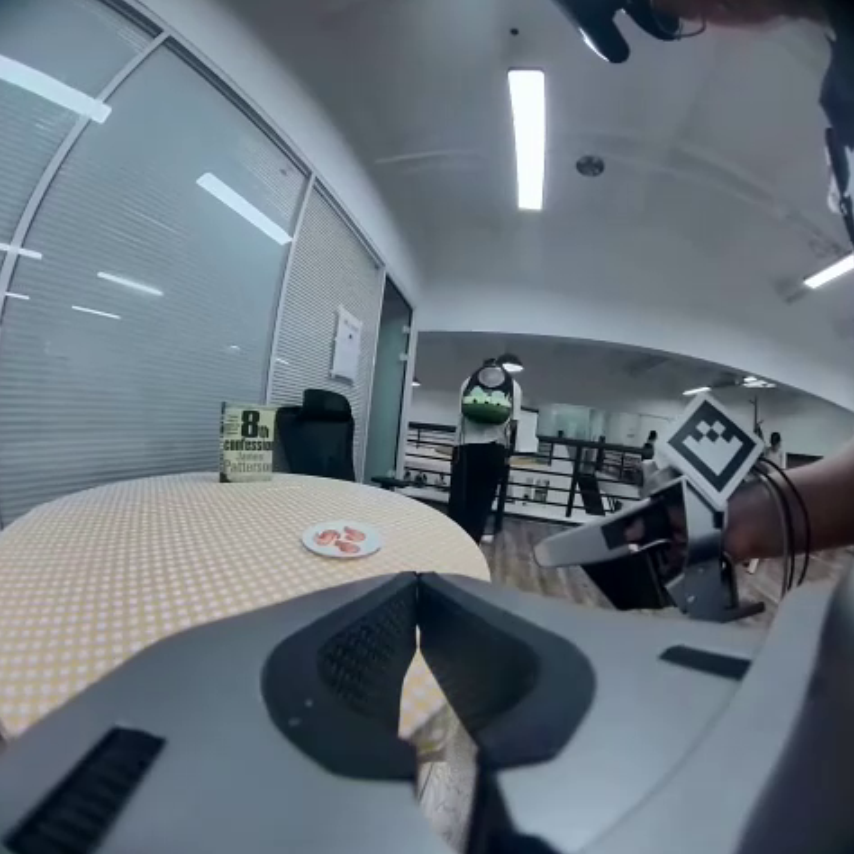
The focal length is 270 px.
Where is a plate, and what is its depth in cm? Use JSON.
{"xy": [317, 545], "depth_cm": 45.6}
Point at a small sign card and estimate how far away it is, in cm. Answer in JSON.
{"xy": [247, 442], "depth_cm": 79.7}
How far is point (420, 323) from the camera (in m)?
3.116
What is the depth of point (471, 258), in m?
2.856
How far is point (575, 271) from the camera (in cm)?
252.0
